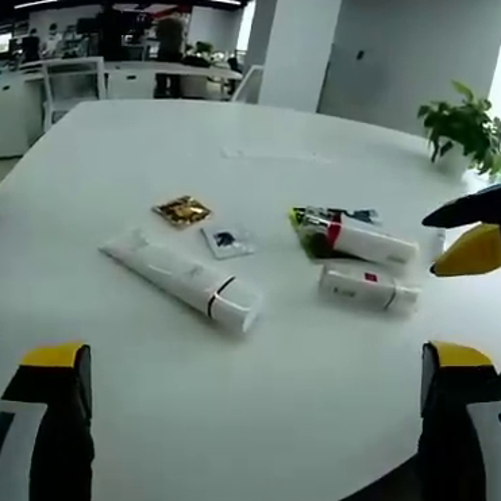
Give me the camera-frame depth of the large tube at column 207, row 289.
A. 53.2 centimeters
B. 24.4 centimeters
B.
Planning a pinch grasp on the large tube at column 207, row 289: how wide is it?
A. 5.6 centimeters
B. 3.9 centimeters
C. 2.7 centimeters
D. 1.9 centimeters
B.
